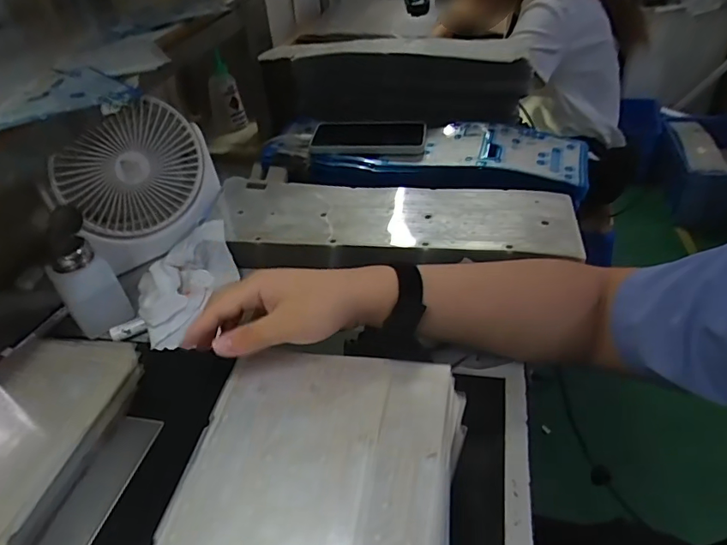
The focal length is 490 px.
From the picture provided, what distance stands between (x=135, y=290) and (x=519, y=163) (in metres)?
0.529

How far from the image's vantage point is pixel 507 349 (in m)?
0.438

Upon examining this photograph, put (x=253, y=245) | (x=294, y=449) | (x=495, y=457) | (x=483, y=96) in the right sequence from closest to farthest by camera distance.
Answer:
(x=294, y=449) < (x=495, y=457) < (x=253, y=245) < (x=483, y=96)

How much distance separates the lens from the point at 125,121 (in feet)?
1.791

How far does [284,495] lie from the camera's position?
0.322 metres

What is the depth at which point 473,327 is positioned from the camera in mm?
432

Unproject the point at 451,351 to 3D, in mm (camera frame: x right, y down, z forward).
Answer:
(84, 75, 469)

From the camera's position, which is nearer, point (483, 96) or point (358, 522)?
point (358, 522)

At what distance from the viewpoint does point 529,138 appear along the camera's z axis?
0.711 m

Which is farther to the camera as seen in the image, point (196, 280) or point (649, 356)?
point (196, 280)

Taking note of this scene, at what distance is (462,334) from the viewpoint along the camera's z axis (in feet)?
1.422

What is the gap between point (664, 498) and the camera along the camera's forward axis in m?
0.547

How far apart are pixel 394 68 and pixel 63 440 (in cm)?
67.0

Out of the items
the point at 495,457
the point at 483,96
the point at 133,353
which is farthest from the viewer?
the point at 483,96

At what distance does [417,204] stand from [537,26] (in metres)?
0.650

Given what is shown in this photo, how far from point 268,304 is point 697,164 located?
2.408 metres

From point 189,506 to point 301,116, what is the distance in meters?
0.691

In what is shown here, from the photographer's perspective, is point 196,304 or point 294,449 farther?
point 196,304

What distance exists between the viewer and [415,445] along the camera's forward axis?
1.126 feet

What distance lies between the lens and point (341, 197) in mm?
624

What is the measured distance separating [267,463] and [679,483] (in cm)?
47.1

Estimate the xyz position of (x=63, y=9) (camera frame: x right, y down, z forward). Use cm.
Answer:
(-42.6, -37.3, 70.1)

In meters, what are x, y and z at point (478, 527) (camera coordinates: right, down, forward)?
(0.080, 0.177, 0.343)
